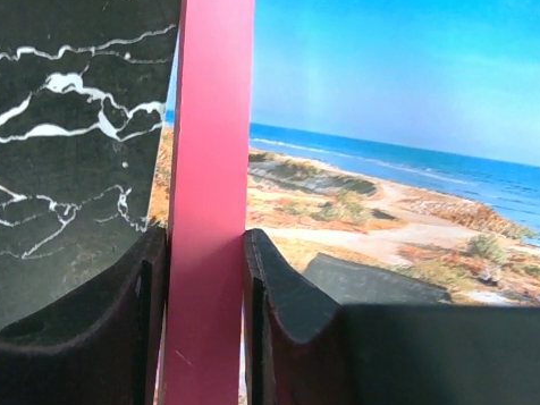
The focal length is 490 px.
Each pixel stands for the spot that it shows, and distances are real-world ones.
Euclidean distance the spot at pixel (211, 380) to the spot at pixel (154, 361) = 25mm
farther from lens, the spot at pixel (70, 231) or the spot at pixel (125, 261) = the spot at pixel (70, 231)
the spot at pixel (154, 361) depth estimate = 113mm
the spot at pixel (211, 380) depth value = 133mm
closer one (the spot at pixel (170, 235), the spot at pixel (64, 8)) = the spot at pixel (170, 235)
